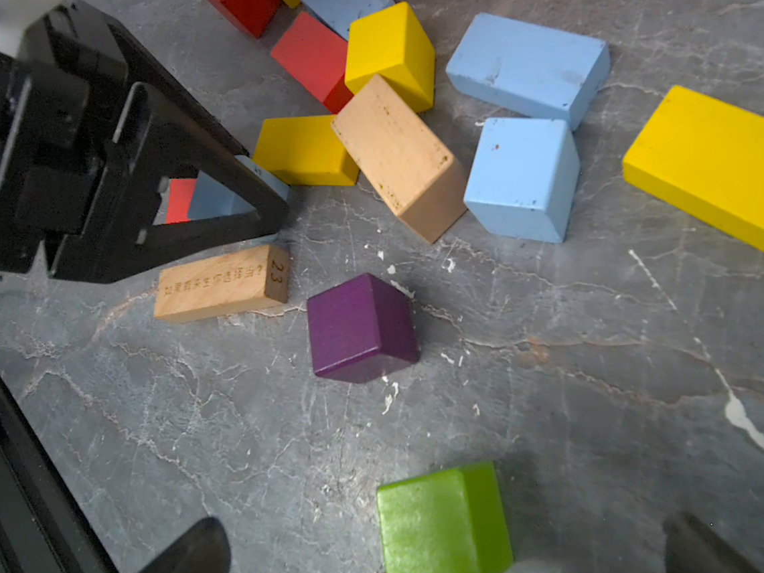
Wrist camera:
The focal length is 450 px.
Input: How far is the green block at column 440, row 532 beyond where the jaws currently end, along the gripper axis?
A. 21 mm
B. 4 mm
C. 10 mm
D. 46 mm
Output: A. 21 mm
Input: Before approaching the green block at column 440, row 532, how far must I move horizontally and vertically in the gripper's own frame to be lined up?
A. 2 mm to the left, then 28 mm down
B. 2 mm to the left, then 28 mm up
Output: A. 2 mm to the left, then 28 mm down
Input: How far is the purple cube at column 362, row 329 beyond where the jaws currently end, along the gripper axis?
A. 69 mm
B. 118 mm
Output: A. 69 mm
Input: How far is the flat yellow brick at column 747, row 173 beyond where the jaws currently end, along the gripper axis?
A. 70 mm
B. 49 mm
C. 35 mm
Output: A. 70 mm
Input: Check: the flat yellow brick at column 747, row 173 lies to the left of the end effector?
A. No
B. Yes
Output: A. No
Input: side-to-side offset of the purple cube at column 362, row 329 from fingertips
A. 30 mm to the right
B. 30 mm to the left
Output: B. 30 mm to the left
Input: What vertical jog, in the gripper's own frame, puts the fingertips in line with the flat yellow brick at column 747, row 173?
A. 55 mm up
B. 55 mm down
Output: A. 55 mm up
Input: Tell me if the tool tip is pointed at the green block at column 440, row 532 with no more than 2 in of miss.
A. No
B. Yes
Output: B. Yes
